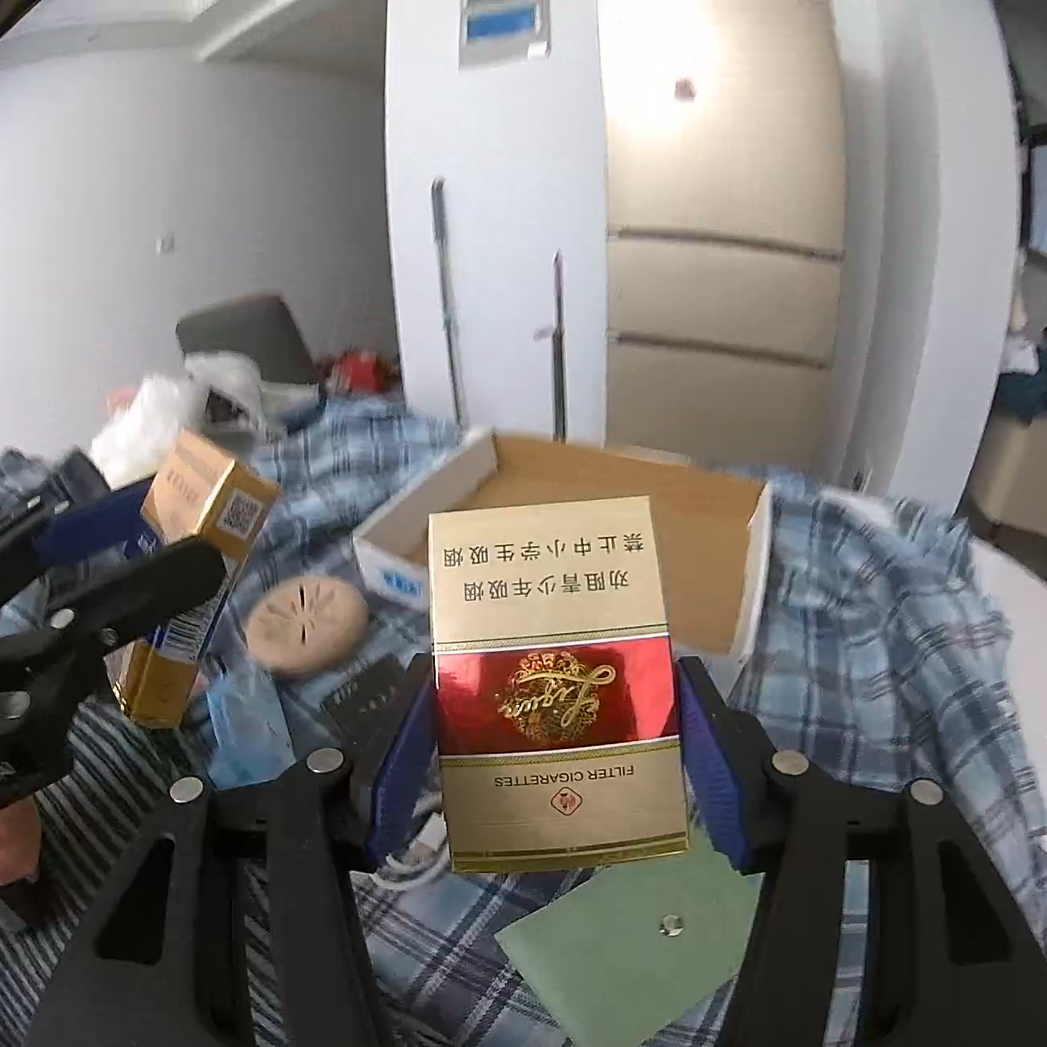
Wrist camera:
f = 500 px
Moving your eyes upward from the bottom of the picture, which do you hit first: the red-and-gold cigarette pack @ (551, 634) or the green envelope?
the green envelope

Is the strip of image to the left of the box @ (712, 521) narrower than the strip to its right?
no

